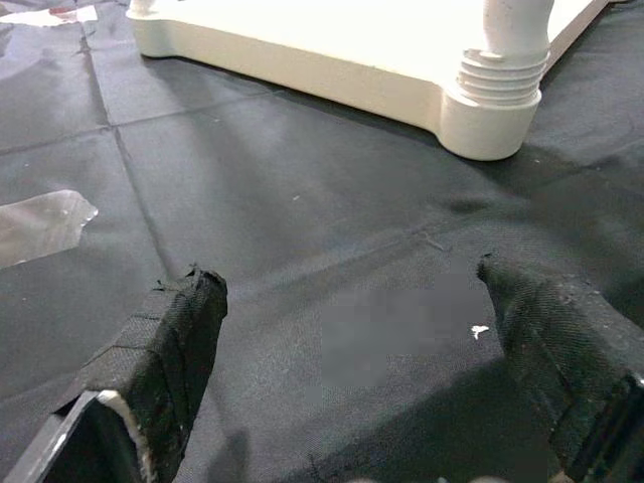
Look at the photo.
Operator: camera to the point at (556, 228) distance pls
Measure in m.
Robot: 0.203m
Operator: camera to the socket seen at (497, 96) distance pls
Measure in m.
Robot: 0.230m
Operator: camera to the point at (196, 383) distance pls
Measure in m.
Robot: 0.084m
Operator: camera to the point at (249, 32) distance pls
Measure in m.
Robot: 0.343m
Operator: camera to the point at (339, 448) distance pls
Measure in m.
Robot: 0.134m
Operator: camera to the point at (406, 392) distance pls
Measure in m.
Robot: 0.147m
